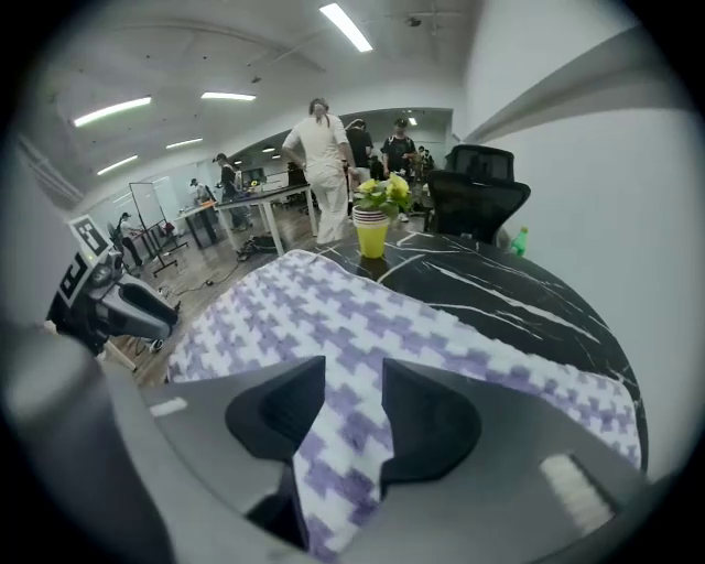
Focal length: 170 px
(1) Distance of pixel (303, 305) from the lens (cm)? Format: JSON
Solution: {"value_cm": 24.5}
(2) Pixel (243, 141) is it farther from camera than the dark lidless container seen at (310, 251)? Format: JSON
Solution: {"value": null}
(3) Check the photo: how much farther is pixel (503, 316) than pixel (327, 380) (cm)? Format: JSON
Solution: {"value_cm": 4.8}
